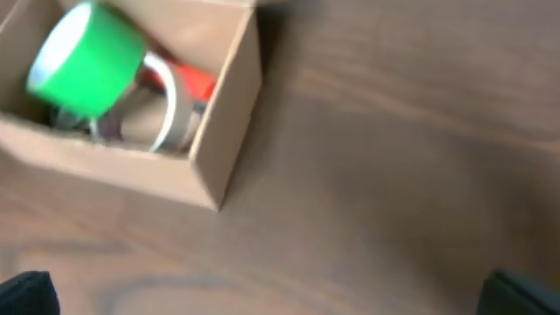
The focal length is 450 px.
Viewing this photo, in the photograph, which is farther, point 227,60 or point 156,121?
point 156,121

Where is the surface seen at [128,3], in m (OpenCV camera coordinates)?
(-0.127, -0.128, 0.360)

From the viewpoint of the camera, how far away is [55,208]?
375 millimetres

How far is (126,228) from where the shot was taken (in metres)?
0.365

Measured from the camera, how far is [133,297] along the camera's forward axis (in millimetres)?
341

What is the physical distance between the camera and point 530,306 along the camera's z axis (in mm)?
79

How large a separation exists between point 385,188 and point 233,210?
12.7 centimetres

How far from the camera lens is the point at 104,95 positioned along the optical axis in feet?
1.136

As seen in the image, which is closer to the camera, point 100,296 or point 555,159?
point 100,296

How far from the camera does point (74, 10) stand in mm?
363

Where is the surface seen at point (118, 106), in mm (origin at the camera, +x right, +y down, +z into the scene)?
(-154, -49, 415)

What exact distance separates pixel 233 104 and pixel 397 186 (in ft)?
0.496

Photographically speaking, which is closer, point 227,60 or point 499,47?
point 227,60

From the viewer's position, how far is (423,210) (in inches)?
14.24

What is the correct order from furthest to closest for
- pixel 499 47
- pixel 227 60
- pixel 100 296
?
pixel 499 47 → pixel 100 296 → pixel 227 60

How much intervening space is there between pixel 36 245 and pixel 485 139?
39.0cm

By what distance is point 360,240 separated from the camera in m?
0.354

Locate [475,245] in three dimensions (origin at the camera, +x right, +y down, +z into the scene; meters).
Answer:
(0.150, 0.068, 0.348)

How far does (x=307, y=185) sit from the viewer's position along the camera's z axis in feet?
1.231

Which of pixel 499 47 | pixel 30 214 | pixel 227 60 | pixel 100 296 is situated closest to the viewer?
pixel 227 60

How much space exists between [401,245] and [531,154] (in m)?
0.140

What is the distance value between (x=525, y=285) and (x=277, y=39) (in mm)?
392

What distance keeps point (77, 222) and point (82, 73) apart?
0.127m
